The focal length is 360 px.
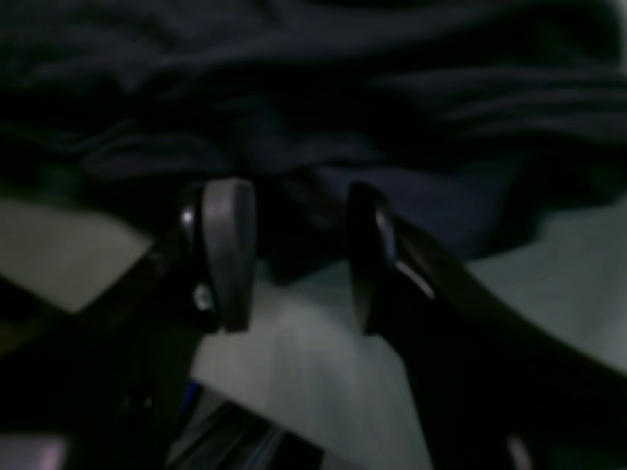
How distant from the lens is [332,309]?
6.97 inches

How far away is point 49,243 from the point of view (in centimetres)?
21.2

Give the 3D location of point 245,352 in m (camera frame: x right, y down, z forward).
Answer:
(-0.035, 0.061, 0.184)

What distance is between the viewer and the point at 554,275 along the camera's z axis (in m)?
0.16

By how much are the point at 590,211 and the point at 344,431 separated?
148mm

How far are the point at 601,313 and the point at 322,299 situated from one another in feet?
0.40

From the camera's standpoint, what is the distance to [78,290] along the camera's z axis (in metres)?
0.21

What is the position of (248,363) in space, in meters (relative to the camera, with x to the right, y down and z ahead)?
(-0.034, 0.066, 0.183)

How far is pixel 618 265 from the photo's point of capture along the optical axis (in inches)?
6.10

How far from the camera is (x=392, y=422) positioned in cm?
16.9

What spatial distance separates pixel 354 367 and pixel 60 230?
190 mm

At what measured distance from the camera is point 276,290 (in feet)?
0.60

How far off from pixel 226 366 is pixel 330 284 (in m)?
0.07

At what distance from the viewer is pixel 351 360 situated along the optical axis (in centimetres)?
17.4

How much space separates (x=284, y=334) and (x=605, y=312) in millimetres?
142

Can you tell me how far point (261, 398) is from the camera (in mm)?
181

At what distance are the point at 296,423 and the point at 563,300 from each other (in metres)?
0.14

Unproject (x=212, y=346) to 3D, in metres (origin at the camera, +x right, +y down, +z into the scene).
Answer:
(-0.054, 0.059, 0.187)
